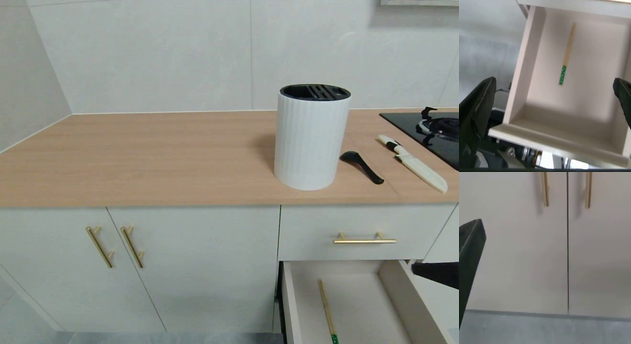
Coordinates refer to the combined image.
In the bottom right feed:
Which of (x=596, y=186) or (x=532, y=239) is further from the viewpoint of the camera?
(x=532, y=239)

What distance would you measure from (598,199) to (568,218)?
0.070 meters

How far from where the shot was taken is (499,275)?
663mm

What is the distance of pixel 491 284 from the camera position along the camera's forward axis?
0.693 metres

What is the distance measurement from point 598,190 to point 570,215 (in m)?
0.075

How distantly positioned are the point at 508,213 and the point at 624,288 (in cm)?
35.7

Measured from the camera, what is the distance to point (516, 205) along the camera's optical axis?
1.643 feet

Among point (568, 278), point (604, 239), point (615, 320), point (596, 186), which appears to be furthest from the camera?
point (615, 320)

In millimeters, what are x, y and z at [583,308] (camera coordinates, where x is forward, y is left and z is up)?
(756, -109, -143)

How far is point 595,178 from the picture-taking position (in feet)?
1.458

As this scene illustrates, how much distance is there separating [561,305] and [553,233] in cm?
26.7

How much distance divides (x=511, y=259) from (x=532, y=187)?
0.204 metres

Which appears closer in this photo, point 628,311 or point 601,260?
point 601,260

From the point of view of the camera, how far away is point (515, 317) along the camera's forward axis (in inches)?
34.86

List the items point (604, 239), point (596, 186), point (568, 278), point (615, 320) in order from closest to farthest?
point (596, 186)
point (604, 239)
point (568, 278)
point (615, 320)

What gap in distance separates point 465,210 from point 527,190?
0.133 meters

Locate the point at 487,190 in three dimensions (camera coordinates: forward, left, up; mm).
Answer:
(479, 103, 123)

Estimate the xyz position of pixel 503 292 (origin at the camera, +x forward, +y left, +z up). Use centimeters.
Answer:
(71.3, 10.9, -9.0)

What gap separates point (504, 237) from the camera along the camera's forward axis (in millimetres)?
567

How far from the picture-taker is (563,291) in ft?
2.287

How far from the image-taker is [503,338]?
2.764 feet

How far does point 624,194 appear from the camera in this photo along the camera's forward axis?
18.29 inches

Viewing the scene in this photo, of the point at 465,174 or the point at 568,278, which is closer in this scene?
the point at 465,174
